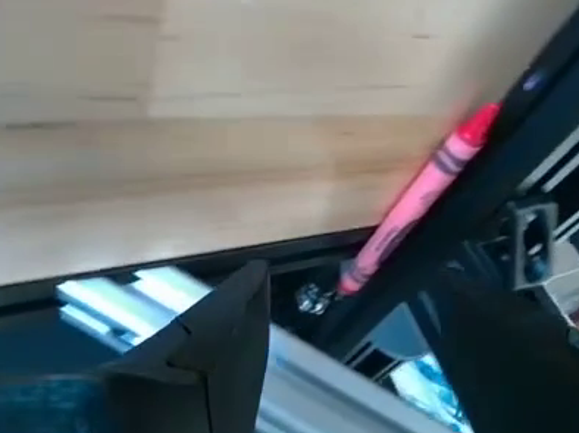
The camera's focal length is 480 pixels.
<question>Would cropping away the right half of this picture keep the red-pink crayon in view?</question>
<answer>no</answer>
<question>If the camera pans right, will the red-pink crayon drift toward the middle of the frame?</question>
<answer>yes</answer>
